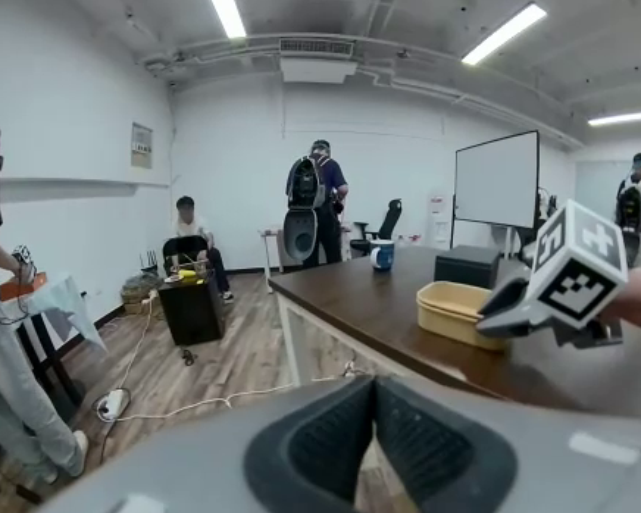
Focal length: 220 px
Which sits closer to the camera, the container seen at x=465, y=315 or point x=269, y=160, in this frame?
I'd say the container seen at x=465, y=315.
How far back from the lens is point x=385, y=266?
Roughly 67.6 centimetres.
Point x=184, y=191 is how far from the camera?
Depth: 334.2 centimetres.
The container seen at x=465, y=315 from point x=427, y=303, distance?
About 6.5 centimetres.
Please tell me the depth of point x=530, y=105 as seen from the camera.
The camera is 284.8 centimetres from point x=530, y=105.
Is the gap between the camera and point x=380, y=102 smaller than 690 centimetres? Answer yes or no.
yes
